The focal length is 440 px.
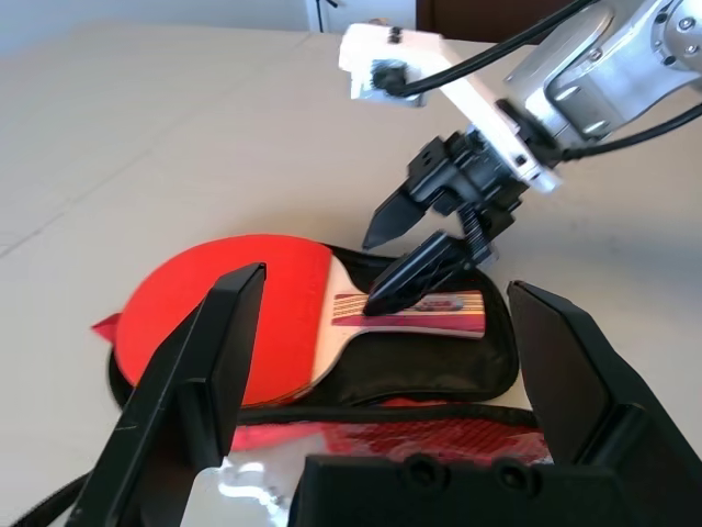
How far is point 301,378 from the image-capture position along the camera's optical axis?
268 millimetres

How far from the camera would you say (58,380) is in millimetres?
295

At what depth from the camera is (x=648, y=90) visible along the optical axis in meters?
0.207

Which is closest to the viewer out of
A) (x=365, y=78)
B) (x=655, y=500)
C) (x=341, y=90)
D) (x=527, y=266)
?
(x=655, y=500)

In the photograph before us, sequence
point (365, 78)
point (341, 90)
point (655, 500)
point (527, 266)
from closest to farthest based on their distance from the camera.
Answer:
point (655, 500) < point (365, 78) < point (527, 266) < point (341, 90)

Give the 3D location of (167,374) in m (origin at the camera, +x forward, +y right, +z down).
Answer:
(0.079, -0.034, 0.020)

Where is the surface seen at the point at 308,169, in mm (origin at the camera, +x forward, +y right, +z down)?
(446, -44, -99)

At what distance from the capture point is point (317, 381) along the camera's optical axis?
0.268 meters

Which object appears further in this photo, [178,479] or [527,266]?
[527,266]

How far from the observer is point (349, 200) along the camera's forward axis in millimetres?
406

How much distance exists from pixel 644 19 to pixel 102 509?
0.840 ft

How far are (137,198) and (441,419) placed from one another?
0.362 m

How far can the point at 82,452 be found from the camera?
0.849 feet

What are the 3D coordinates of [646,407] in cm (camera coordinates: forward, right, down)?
(7.6, 5.2, 2.5)

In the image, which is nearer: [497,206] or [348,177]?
[497,206]

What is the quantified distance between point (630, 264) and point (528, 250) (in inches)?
2.94

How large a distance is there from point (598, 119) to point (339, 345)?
19.5 cm

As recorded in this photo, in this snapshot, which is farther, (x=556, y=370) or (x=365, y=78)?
(x=365, y=78)

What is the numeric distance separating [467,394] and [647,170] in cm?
30.7

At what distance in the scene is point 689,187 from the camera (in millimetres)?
384

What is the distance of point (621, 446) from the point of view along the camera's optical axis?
0.262 ft

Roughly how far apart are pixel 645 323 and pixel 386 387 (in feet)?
0.609

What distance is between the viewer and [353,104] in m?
0.531
